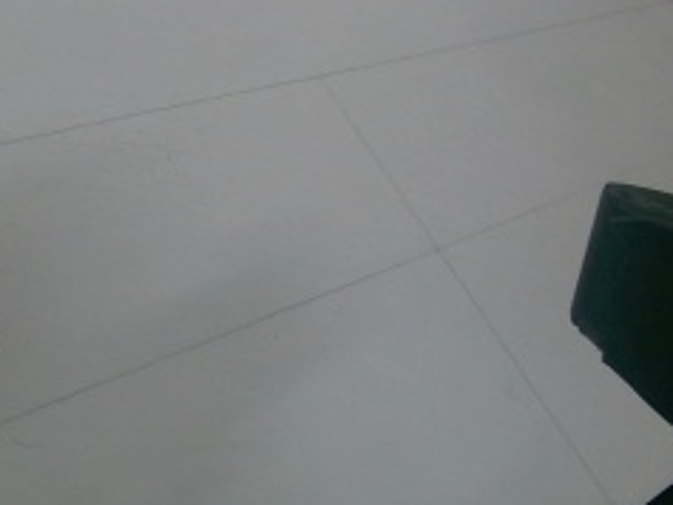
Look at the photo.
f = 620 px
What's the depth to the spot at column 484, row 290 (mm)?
242 millimetres
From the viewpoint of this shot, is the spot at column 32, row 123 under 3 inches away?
No
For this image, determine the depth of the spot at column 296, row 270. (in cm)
21.6 centimetres
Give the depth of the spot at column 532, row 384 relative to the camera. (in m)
0.229 metres
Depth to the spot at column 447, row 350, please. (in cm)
22.2 centimetres
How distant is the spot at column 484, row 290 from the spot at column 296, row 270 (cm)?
7.4 centimetres
